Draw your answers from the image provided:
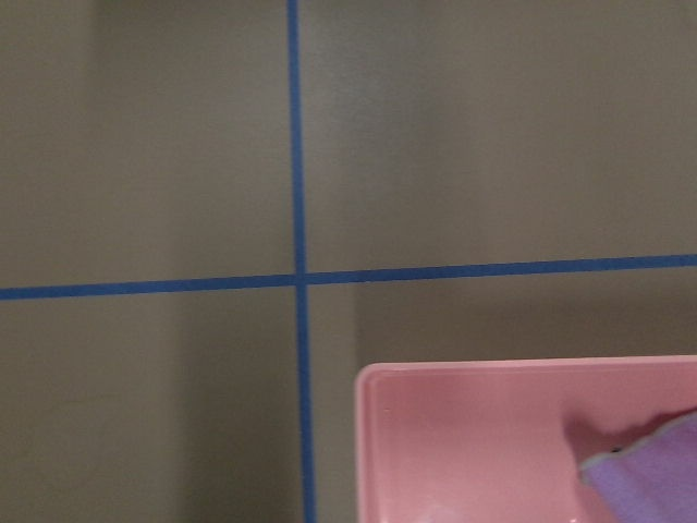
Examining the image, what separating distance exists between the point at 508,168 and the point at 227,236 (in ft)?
0.84

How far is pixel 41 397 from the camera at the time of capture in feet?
1.38

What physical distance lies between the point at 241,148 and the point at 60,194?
16.8cm

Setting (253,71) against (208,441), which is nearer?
(208,441)

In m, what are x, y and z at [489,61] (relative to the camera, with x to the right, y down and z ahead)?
(0.129, -0.183, 0.464)

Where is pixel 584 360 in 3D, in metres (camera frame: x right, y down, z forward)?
(0.148, 0.063, 0.318)

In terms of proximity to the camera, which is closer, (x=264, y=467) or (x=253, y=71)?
(x=264, y=467)

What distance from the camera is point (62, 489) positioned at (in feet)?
1.33

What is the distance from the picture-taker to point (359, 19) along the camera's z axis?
18.75 inches

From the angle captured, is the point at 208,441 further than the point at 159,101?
No

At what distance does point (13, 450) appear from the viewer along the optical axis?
1.356ft

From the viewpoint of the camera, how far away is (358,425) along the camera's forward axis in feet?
1.02

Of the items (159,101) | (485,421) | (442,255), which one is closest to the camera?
(485,421)

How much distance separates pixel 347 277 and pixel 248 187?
0.394 feet

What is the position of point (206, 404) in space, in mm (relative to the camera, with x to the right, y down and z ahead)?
(-118, 120, 416)

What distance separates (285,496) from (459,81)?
38.7 centimetres

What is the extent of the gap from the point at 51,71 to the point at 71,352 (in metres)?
0.27

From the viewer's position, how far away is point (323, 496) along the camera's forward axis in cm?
39.9

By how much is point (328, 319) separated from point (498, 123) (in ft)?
0.76

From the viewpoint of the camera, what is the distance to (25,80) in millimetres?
477

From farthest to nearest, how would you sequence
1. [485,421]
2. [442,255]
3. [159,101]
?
[159,101] → [442,255] → [485,421]

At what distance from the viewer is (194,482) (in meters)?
0.41

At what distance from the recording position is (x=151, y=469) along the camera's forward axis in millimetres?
408
